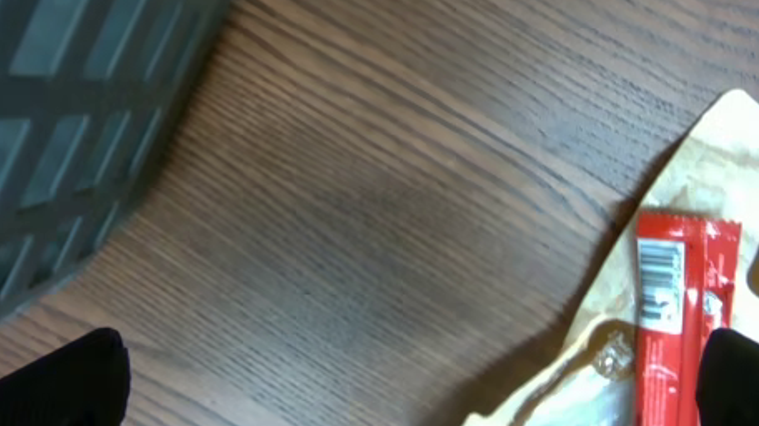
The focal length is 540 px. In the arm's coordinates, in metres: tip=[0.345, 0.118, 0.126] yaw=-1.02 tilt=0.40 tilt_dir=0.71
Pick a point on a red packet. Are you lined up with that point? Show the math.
Red packet: at (686, 245)
Where the gripper would land: (424, 228)
Error right in the picture ≈ 0.096 m
Error up in the picture ≈ 0.001 m
Picture right, in the arm's axes = (cos(yaw), sin(yaw)) = (cos(-1.02), sin(-1.02)) = (0.523, -0.852)
Picture up, in the arm's axes = (-sin(yaw), cos(yaw)) = (0.852, 0.523)
Move = error right · picture right + error up · picture up = 0.096 · (0.523, -0.852) + 0.001 · (0.852, 0.523) = (0.051, -0.081) m
Goal = tip + move = (0.345, 0.118) + (0.051, -0.081) = (0.396, 0.037) m
Length of the move = √(0.051² + (-0.081)²) = 0.096 m
Lined up (within 0.02 m)? 0.096 ≥ 0.02, so no
